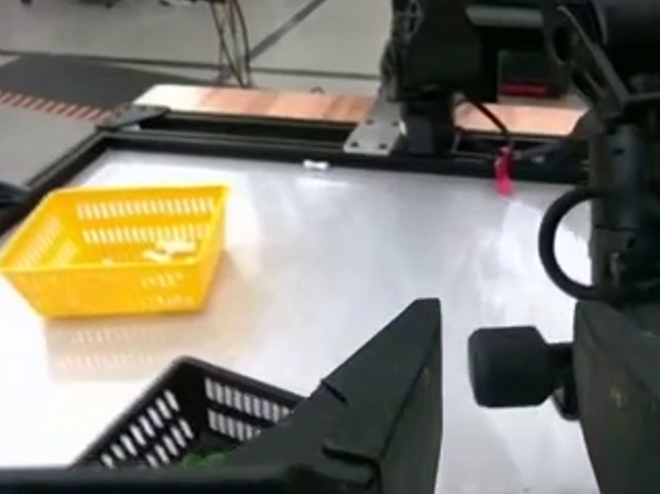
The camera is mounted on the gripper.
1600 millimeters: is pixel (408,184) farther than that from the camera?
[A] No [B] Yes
[A]
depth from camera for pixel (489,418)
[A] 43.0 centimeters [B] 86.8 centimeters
[A]
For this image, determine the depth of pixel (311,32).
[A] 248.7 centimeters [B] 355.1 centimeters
[B]
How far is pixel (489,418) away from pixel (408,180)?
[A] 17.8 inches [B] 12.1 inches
[B]
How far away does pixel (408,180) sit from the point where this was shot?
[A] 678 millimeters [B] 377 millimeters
[A]
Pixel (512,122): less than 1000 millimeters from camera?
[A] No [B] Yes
[B]
